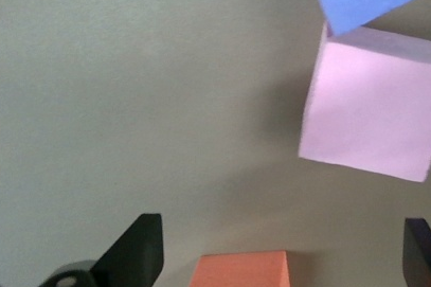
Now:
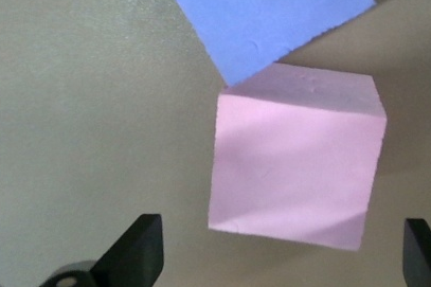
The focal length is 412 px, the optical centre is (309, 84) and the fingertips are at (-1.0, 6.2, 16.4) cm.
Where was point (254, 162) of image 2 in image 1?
[347, 101]
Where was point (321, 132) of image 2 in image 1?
[407, 80]
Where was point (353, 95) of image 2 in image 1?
[427, 53]
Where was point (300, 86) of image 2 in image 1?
[381, 42]
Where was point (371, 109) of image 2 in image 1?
out of view
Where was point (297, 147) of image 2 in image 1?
[385, 91]
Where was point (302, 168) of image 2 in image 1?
[386, 110]
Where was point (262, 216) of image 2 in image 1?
[346, 149]
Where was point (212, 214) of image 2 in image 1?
[303, 144]
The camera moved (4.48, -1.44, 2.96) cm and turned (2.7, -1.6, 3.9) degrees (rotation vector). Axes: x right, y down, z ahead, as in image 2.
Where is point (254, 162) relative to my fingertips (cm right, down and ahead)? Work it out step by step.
In image 1: (347, 101)
Lens distortion: small
Corrected for the turn = (347, 101) rotated by (-2.7, 1.6, -3.9) degrees = (360, 118)
Disparity in x = 360 - 254 = 106 px
Pixels from centre = 360 - 309 = 51 px
Depth = (focal length * move right - pixels from centre * move ahead) / disparity = (412 * 4.48 - 51 * 2.96) / 106 = (1845.76 - 150.96) / 106 = 1694.8 / 106 = 16.0 cm
Right of the camera = (x - centre x) * depth / focal length = (254 - 309) * 16.0 / 412 = -2.1 cm
Down from the camera = (y - centre y) * depth / focal length = (162 - 84) * 16.0 / 412 = 3.0 cm
Offset = (right, down, depth) - fingertips = (-2.1, 3.0, 16.0) - (-1.0, 6.2, 16.4) = (-1.1, -3.2, -0.4) cm
Between the fingers? no
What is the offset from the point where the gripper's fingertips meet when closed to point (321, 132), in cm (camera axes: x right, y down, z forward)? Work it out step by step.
In image 1: (407, 80)
Lens distortion: small
Corrected for the turn = (407, 80) rotated by (-2.7, 1.6, -3.9) degrees = (419, 92)
Disparity in x = 419 - 321 = 98 px
Pixels from centre = 419 - 309 = 110 px
Depth = (focal length * move right - pixels from centre * move ahead) / disparity = (412 * 4.48 - 110 * 2.96) / 98 = (1845.76 - 325.6) / 98 = 1520.16 / 98 = 15.5 cm
Right of the camera = (x - centre x) * depth / focal length = (321 - 309) * 15.5 / 412 = 0.5 cm
Down from the camera = (y - centre y) * depth / focal length = (132 - 84) * 15.5 / 412 = 1.8 cm
Offset = (right, down, depth) - fingertips = (0.5, 1.8, 15.5) - (-1.0, 6.2, 16.4) = (1.5, -4.4, -0.9) cm
Between the fingers? no
